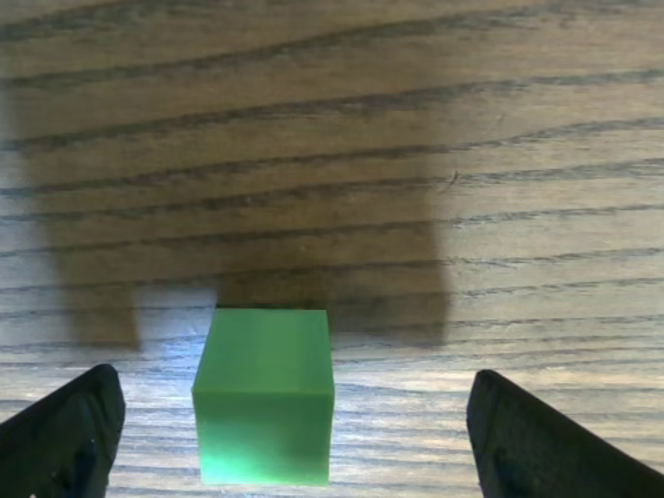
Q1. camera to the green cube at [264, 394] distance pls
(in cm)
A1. Approximately 8.1 cm.

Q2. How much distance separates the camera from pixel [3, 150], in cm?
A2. Maybe 8.6 cm.

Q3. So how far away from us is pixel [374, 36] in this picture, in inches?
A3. Roughly 3.3 in.

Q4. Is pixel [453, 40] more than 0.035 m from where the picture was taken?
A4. yes

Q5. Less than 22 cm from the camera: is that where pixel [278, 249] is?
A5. yes

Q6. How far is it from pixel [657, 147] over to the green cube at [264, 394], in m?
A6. Roughly 0.092 m.

